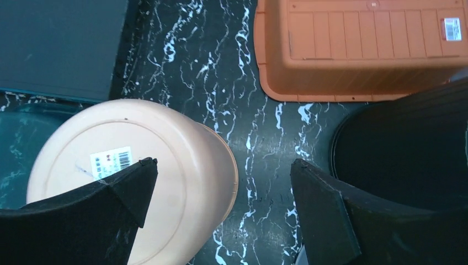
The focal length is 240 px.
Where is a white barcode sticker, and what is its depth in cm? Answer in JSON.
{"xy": [109, 161], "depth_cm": 24.6}
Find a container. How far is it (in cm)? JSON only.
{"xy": [350, 49], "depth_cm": 39.5}
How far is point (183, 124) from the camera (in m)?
0.26
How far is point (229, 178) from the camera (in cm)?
29.8
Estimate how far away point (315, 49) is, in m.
0.40
